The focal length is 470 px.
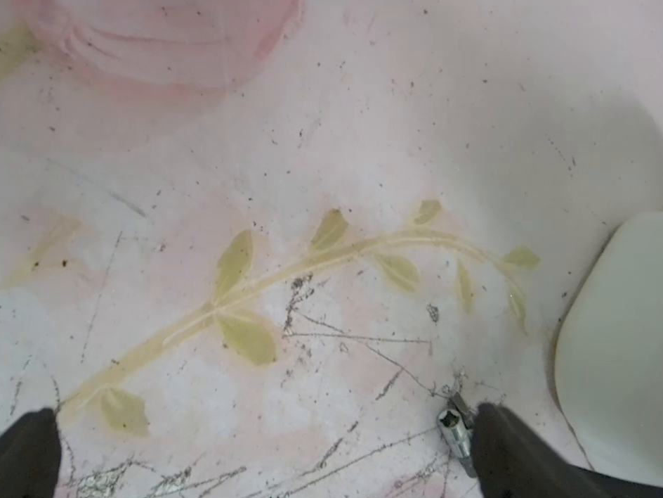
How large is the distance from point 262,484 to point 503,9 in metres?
0.247

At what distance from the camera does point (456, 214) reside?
24.7 cm

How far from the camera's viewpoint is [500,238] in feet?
0.877

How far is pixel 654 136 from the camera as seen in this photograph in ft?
1.168

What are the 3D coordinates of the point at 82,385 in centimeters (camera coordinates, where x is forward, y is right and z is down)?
(15.2, -8.1, 4.1)

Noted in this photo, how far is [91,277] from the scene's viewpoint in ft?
0.490

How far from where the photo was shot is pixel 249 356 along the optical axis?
0.613 ft

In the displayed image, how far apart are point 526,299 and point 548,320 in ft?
0.075

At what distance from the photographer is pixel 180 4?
157mm

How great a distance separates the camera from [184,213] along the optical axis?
16.6 centimetres

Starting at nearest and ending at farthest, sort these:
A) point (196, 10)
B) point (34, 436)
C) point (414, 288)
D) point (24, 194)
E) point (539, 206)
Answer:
1. point (34, 436)
2. point (24, 194)
3. point (196, 10)
4. point (414, 288)
5. point (539, 206)

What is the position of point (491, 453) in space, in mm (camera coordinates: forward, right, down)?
(102, 29, 35)

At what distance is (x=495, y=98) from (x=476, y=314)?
0.349ft

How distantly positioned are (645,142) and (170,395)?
13.51 inches

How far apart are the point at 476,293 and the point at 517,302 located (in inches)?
1.28

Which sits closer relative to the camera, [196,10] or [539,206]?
[196,10]

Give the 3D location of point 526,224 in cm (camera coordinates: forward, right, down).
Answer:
(27.9, 10.5, -1.5)

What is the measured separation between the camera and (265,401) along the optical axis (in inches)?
7.58

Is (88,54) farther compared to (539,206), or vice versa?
(539,206)

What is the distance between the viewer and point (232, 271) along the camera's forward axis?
179 millimetres

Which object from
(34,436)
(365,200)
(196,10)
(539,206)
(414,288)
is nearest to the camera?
(34,436)

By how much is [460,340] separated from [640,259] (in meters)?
0.117
